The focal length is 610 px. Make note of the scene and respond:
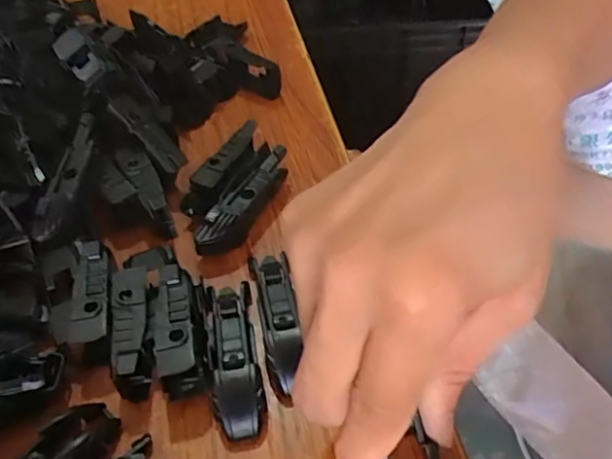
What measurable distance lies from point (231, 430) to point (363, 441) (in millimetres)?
80

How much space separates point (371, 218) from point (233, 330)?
0.370 ft

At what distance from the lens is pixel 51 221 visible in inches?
10.76

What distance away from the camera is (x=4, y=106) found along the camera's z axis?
1.030 ft

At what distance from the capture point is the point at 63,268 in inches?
10.58

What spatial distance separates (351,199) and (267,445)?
111mm

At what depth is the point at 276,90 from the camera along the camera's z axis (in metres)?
0.381

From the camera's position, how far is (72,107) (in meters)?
0.328

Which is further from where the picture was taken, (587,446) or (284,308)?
(587,446)

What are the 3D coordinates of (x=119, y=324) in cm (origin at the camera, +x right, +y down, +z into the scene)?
(-7.6, 3.8, 24.6)

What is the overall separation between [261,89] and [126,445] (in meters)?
0.232

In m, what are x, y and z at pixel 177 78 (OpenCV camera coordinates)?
(-0.078, -0.092, 0.369)

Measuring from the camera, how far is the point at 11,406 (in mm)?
228

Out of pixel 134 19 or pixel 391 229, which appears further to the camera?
pixel 134 19

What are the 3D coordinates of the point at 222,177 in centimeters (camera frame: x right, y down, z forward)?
(-4.1, -2.6, 30.3)

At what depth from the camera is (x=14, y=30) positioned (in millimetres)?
366

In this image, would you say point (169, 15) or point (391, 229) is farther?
point (169, 15)

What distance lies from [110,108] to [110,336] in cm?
13.3

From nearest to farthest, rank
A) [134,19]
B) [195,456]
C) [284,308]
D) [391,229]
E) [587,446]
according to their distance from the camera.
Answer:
[391,229] → [195,456] → [284,308] → [587,446] → [134,19]

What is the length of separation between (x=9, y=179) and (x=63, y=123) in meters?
0.046

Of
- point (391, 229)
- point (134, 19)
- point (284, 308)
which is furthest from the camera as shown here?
point (134, 19)

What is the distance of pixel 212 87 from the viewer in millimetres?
370

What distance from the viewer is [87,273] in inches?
10.32
